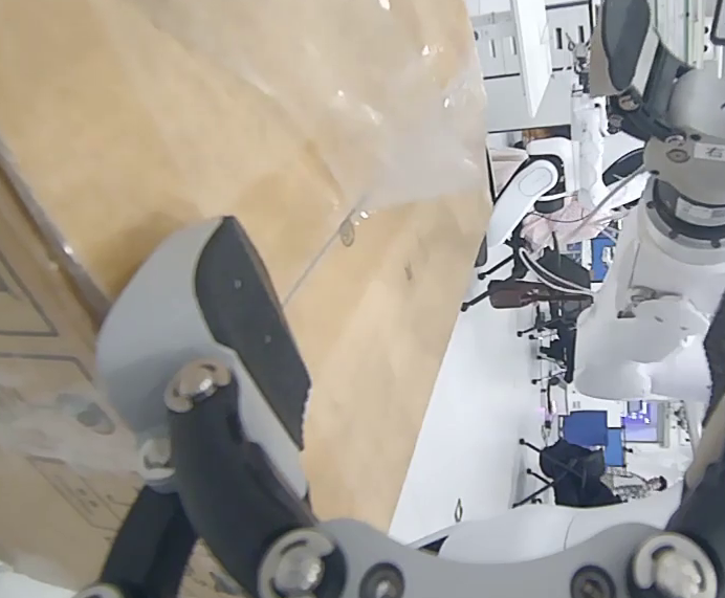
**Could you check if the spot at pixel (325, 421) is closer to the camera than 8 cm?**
Nope.

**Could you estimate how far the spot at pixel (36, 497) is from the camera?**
It's roughly 17.3 cm from the lens.

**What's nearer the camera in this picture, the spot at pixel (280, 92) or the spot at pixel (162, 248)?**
The spot at pixel (162, 248) is closest.

